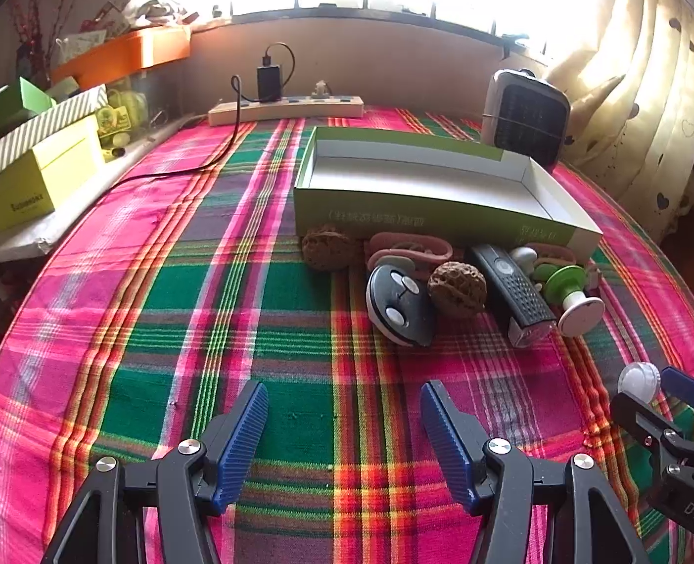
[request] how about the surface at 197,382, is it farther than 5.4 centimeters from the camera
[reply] yes
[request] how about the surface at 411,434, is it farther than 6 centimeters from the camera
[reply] yes
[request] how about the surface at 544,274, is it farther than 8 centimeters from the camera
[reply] yes
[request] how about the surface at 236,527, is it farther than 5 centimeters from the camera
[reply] yes
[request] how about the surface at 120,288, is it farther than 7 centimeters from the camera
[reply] yes
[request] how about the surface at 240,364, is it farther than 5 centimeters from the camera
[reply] yes
